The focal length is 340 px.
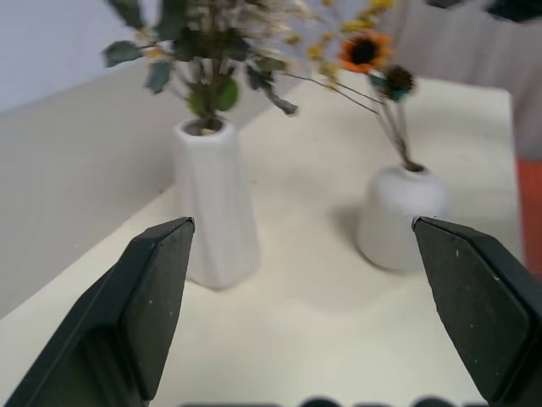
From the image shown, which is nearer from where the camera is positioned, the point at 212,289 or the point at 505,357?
the point at 505,357

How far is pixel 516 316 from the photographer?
0.06m

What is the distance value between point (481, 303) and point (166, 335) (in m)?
0.07

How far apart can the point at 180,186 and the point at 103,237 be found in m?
0.16

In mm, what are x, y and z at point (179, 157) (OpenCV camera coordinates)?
(-65, -34, 233)

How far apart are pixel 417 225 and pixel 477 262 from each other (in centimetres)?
3.0

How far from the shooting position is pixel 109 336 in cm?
5.8

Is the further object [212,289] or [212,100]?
[212,289]

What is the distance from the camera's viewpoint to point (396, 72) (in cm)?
24.8

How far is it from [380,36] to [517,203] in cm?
30.2

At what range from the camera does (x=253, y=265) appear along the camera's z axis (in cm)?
31.3

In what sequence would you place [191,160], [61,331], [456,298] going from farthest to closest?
[191,160], [456,298], [61,331]

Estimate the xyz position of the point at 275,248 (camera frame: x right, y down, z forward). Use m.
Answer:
(0.004, 0.043, 0.337)

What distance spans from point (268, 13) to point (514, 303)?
212mm

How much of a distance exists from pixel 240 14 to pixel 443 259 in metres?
0.19

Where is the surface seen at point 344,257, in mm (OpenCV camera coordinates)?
(71, 51, 328)

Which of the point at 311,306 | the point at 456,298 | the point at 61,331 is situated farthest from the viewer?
the point at 311,306

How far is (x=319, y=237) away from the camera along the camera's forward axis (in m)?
0.35

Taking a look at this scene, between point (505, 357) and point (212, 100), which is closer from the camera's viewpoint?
point (505, 357)

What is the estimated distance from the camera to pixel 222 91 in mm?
233

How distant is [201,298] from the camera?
29.4 cm

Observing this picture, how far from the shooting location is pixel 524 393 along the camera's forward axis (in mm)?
62

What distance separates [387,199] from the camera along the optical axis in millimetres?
278
